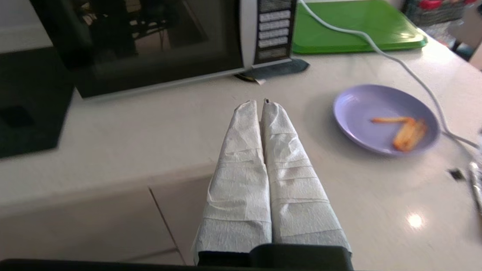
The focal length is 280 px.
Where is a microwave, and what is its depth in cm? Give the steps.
Position in the image: (150, 27)
Edges: (47, 33), (292, 33)
Size in the image = 292 - 47 = 245 px
True size ≈ 47.2 cm
Depth = focal length × true size / size in the image = 280 × 47.2 / 245 = 53.9 cm
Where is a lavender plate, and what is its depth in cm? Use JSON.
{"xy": [370, 101], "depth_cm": 61.7}
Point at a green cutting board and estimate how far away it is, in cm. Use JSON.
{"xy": [372, 17], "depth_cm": 85.6}
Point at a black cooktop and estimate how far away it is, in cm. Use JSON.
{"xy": [14, 85], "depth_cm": 71.8}
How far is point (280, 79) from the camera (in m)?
0.664
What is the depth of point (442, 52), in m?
0.742
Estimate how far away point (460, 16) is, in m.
1.485
